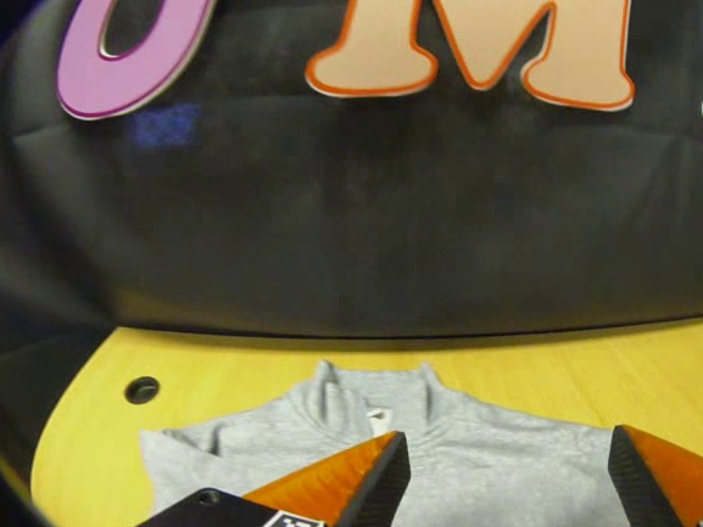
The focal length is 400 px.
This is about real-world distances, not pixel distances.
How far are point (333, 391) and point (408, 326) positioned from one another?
139mm

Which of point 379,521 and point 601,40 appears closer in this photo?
point 379,521

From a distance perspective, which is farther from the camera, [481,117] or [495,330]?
[495,330]

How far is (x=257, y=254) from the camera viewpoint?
460mm

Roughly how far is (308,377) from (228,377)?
10.5cm

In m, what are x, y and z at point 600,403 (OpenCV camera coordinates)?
(0.248, 0.175, 0.325)

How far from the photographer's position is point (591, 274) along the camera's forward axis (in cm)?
39.7

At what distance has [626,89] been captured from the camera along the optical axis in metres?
0.29

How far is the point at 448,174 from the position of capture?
37.4cm

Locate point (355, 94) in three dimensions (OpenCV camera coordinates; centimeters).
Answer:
(-1.0, -18.5, 35.5)

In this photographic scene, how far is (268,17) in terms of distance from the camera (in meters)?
0.33

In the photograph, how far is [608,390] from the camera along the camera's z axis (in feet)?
1.11

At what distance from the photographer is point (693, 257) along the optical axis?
14.44 inches

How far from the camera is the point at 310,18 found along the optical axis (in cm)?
32.8

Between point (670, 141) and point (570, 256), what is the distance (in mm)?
199

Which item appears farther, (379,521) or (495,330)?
(495,330)

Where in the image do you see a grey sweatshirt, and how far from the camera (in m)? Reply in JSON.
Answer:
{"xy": [490, 519], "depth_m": 0.221}

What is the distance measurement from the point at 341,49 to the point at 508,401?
438 millimetres
